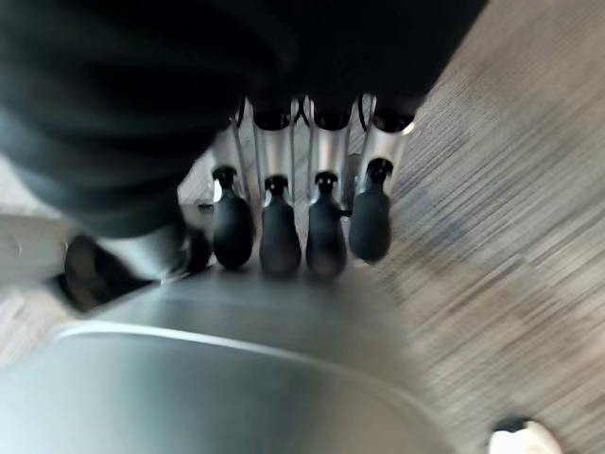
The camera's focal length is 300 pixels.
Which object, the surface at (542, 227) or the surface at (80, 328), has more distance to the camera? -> The surface at (542, 227).
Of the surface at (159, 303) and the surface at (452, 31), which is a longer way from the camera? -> The surface at (159, 303).
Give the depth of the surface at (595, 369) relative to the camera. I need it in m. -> 0.488 m.
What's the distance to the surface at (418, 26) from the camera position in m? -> 0.064 m.
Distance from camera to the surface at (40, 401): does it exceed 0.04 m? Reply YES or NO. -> YES.
